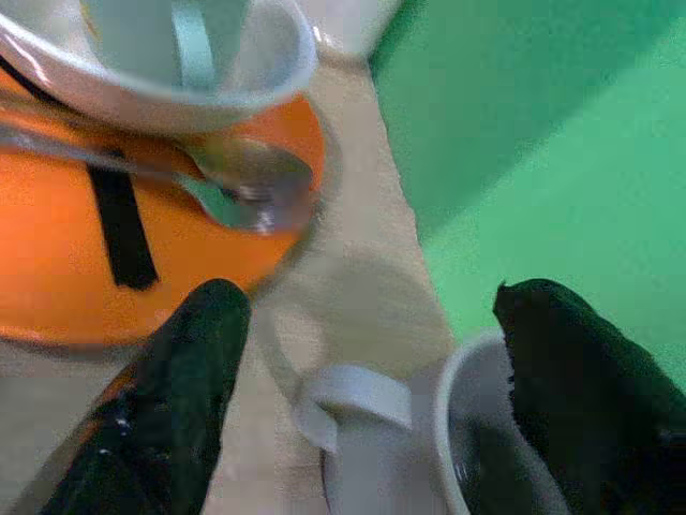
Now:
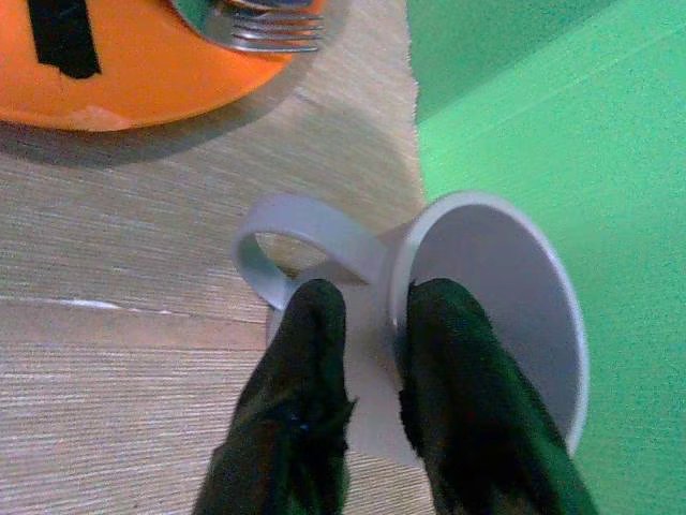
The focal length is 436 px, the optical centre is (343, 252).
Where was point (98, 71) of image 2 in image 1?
[157, 278]
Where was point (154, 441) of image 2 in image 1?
out of view
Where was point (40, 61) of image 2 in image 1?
[117, 285]
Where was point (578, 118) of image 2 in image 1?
[553, 229]
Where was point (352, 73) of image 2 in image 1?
[355, 218]
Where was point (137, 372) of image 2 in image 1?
out of view
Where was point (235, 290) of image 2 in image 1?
[288, 439]
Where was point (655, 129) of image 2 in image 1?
[618, 233]
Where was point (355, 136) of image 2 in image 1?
[368, 272]
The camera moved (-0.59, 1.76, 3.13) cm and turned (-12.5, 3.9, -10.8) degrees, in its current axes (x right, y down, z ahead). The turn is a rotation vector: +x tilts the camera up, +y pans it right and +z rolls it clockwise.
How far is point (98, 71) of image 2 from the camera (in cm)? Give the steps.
Same point in image 1: (157, 278)
Lens distortion: small
With the camera's turn undone = (157, 278) rotated by (12.5, -3.9, 10.8) degrees = (124, 142)
Shift in y = 142 − 71 = 71 px
Pixels from centre = 142 − 252 = -110 px
Depth = (focal length × move down − pixels from centre × move ahead) ÷ shift = (436 × 1.76 − (-110) × 3.13) ÷ 71 = (767.36 − (-344.3)) ÷ 71 = 1111.66 ÷ 71 = 15.7 cm
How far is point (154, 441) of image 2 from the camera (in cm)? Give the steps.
Same point in image 1: out of view, so can't triangulate
Estimated depth ≈ 14.3 cm
